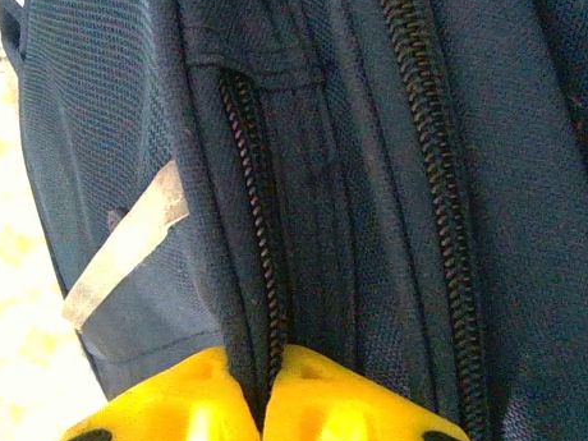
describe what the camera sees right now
A close-up of a dark navy fabric bag with zippers and a pale strip on its side, with yellow gripper fingers at the bottom edge.
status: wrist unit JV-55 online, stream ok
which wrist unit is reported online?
The wrist unit reported online is JV-55.
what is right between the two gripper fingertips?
A fold of the bag's fabric along a zipper.
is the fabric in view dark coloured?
Yes, it's dark navy.
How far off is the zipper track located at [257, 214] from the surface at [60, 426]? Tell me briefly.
~28.8 inches
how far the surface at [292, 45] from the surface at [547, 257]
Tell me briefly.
approx 2.2 inches
